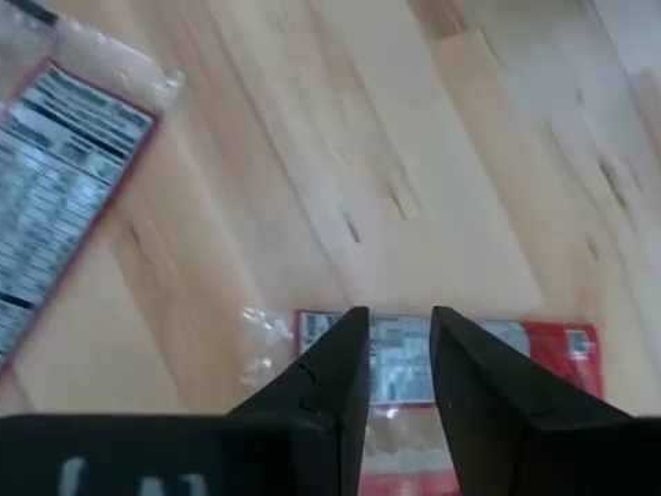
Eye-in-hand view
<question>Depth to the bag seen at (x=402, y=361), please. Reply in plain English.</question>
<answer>Somewhere near 19.6 centimetres.</answer>
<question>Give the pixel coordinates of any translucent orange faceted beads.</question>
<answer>I can't spot any translucent orange faceted beads.</answer>
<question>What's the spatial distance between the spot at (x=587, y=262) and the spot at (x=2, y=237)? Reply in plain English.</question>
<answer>It comes to 26.4 centimetres.</answer>
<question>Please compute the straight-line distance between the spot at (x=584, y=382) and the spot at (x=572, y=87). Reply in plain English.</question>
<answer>My estimate is 16.9 centimetres.</answer>
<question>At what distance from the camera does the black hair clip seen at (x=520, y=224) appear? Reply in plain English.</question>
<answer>This photo doesn't show any black hair clip.</answer>
